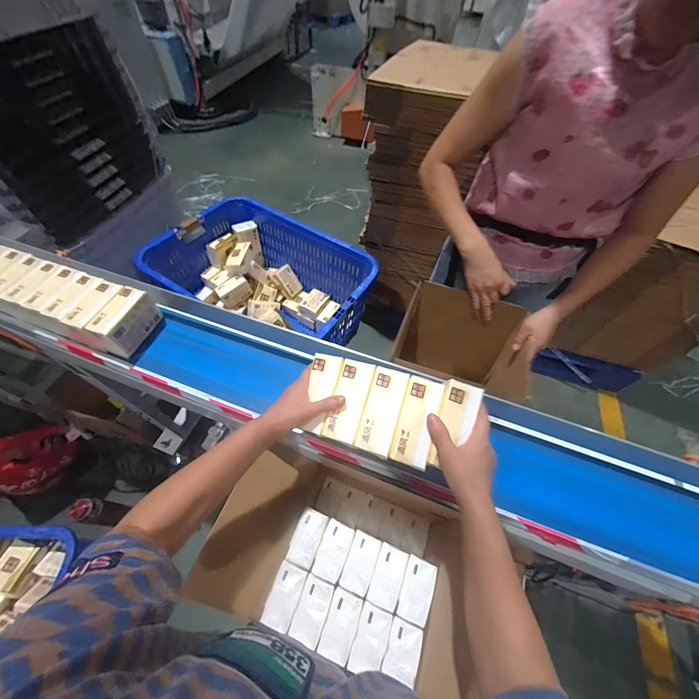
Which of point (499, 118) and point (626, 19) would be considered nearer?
point (626, 19)

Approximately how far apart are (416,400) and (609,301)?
1.30 metres

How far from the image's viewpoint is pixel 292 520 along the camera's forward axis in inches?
21.74

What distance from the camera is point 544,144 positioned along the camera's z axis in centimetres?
51.8

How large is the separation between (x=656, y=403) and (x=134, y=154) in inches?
108.75

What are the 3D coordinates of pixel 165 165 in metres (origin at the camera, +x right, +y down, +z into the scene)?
(-0.799, -0.799, 1.314)

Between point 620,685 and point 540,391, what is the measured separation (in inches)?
42.31

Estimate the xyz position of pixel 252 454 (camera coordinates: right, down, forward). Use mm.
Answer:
(-132, 143, 411)

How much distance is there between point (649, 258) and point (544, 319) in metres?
0.84

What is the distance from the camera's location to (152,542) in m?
0.33

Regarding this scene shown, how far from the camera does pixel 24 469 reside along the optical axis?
41.74 inches

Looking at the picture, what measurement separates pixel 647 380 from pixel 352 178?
2360 millimetres

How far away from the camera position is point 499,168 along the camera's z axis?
60.6cm

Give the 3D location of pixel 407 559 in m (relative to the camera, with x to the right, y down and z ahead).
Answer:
(0.103, 0.370, 0.531)

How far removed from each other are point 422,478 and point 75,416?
1310 millimetres

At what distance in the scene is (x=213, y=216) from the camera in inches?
44.95

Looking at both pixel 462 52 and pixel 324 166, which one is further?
pixel 324 166

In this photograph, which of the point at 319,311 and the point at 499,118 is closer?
the point at 499,118

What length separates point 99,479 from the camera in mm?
1220

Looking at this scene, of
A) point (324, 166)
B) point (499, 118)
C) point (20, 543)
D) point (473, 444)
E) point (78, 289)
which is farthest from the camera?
point (324, 166)

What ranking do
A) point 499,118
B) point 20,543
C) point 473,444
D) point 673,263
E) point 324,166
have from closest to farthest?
point 473,444
point 499,118
point 20,543
point 673,263
point 324,166

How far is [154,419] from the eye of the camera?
1.20 metres

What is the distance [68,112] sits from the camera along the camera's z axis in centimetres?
95.5
